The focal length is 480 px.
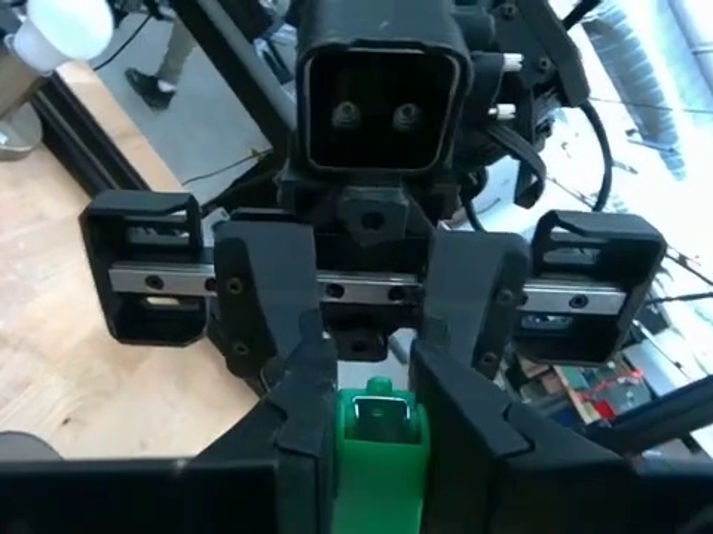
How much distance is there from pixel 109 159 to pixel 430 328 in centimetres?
47.8

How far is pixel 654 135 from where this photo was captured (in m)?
3.811

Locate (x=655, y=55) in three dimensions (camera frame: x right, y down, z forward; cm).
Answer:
(218.9, -155.3, 366.2)

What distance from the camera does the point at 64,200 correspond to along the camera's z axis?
42.6 centimetres

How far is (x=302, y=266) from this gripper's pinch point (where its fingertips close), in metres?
0.038

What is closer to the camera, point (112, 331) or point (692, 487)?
point (692, 487)

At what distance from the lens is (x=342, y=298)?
16.3cm

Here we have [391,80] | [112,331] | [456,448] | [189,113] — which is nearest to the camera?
[456,448]

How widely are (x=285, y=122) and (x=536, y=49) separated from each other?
58.5cm

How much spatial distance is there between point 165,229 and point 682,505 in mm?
153

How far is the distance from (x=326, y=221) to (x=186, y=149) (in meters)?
2.557

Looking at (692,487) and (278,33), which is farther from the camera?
(278,33)

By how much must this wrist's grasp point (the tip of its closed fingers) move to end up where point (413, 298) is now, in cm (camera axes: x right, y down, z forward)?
(1.6, -0.9, 5.5)

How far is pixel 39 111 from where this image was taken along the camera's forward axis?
43.8 cm

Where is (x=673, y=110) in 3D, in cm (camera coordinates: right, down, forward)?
(234.5, -116.2, 370.8)

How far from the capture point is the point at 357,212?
0.155 metres

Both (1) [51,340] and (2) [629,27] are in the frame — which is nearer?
(1) [51,340]

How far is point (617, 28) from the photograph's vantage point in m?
3.705

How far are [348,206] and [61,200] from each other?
38.2cm

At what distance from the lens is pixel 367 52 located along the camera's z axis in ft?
0.424

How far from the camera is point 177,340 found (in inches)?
6.79

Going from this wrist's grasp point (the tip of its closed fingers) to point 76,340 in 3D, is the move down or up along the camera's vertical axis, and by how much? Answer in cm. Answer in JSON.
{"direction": "down", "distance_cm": 3.7}

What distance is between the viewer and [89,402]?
33.9 centimetres

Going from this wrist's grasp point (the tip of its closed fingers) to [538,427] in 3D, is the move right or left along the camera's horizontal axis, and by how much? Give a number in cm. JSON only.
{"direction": "right", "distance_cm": 2.2}

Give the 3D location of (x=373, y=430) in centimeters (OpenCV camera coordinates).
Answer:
(0.3, 3.0, 8.9)

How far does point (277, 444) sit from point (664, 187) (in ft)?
14.931

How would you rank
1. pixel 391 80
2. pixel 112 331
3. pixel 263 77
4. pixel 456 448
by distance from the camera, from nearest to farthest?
pixel 456 448, pixel 391 80, pixel 112 331, pixel 263 77
